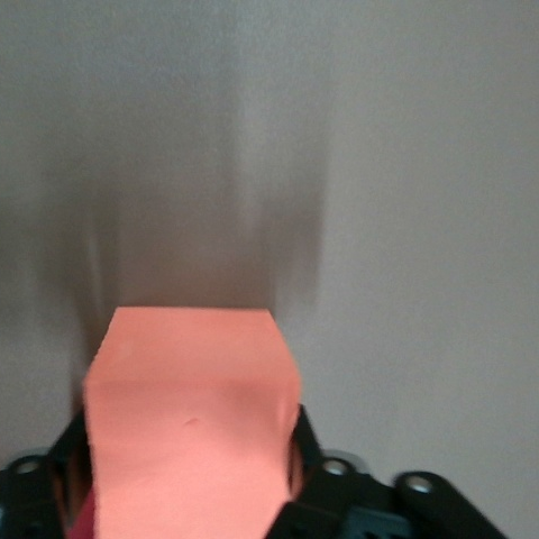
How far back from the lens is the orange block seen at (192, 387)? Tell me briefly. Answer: Its depth is about 0.124 meters.
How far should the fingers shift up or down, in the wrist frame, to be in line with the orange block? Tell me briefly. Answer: A correction of 0.033 meters up.
